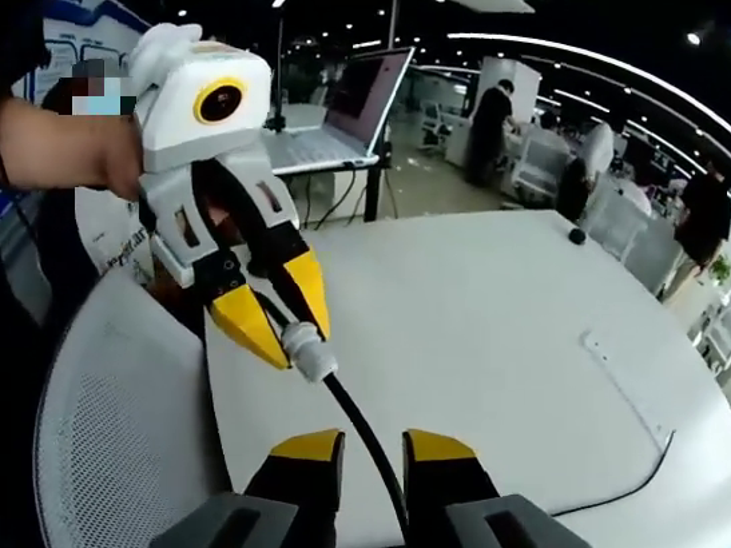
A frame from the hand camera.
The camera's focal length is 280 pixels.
### In this image, is the surface at 457,162 over 5 m away from the camera? Return a boolean.
false

### Please tell me the depth of the surface at 376,392 as seen from the camera.
0.306 m

### Determine whether the surface at 153,392 is positioned at a distance of less than 0.13 m from the camera. Return a boolean.
false

